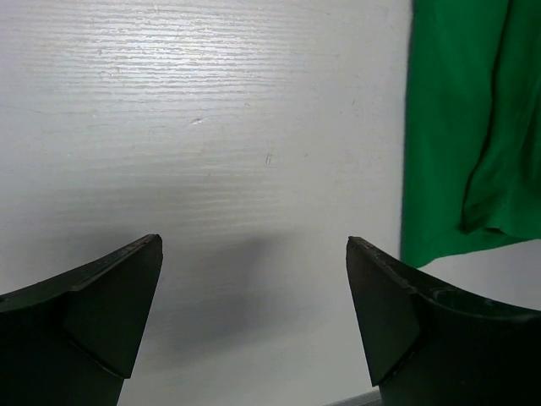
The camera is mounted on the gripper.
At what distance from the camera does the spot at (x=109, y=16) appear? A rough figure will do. Around 166 millimeters
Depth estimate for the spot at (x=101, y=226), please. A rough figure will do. Around 187 millimeters
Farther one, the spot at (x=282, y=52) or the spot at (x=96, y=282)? The spot at (x=282, y=52)
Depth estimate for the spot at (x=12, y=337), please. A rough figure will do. Around 64 millimeters
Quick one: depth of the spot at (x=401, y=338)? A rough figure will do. Around 88 millimeters
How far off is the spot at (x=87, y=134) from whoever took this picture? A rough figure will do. Around 175 millimeters
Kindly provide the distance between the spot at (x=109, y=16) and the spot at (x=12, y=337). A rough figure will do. Around 162 millimeters
